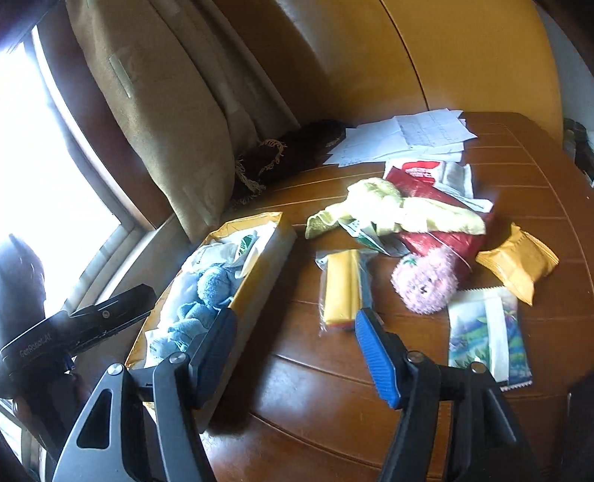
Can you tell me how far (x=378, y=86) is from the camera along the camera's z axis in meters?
0.483

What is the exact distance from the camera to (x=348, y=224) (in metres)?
0.259

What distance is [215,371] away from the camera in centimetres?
7.9

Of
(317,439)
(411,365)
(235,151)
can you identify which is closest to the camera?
(411,365)

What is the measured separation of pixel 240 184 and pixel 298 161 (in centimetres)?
14.8

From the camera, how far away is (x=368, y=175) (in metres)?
0.376

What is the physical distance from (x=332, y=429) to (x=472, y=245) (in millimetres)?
190

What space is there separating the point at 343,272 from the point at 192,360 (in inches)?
6.57

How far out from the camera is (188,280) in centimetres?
29.7

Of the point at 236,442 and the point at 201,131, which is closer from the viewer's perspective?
the point at 236,442

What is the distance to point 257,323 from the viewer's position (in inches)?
9.85

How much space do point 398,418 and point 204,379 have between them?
0.469ft

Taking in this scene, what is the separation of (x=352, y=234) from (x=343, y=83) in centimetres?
50.9

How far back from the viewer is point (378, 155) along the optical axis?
0.409m

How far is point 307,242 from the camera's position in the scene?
31.7 cm

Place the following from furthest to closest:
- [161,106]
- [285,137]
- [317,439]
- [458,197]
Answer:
1. [285,137]
2. [161,106]
3. [458,197]
4. [317,439]

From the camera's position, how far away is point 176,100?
361mm

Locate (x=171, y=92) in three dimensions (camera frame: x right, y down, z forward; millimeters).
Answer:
(-257, -308, 349)

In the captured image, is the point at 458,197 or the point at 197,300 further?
the point at 197,300

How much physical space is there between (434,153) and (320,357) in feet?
1.214

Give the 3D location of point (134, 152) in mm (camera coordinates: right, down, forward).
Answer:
(-345, -193, 374)

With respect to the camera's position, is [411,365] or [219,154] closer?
[411,365]

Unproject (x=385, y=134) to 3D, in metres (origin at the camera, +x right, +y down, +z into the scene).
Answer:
(0.202, -0.245, 0.460)
